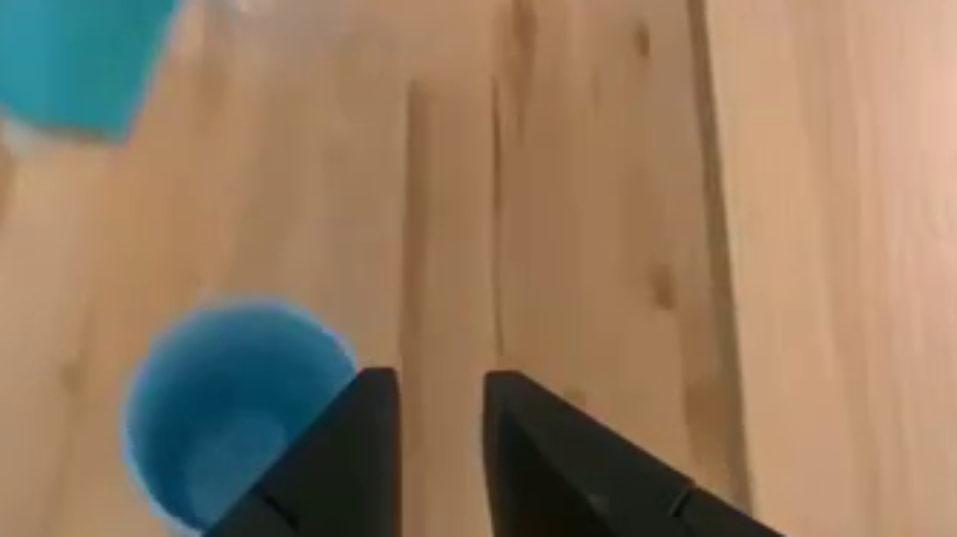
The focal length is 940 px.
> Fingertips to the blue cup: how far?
0.242 m
